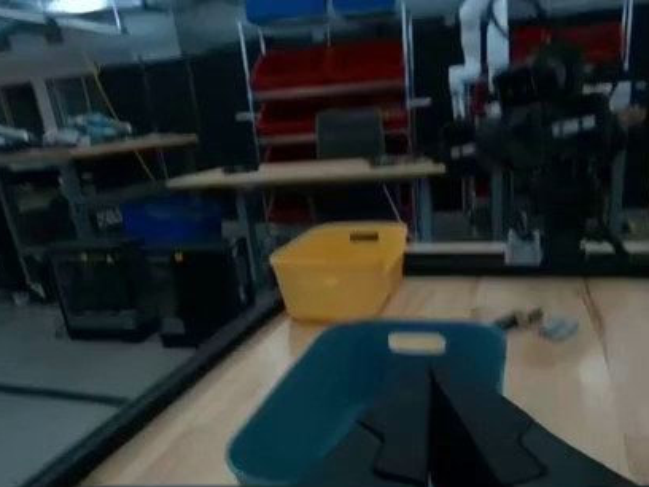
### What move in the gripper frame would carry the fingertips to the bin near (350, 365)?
0.033 m to the left / 0.147 m down / 0.284 m forward.

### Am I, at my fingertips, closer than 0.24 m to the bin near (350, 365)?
No.

